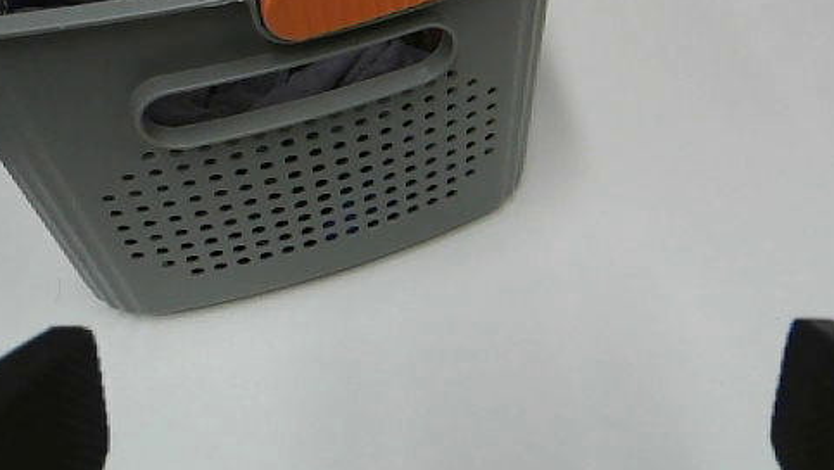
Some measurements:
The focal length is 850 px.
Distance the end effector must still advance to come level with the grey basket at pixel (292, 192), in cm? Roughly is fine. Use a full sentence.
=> Moving straight along its axis, the tool tip reaches the level of the grey basket at pixel (292, 192) after 23 centimeters.
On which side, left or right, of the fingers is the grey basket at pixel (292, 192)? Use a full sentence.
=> To line up with the grey basket at pixel (292, 192), the gripper must shift left.
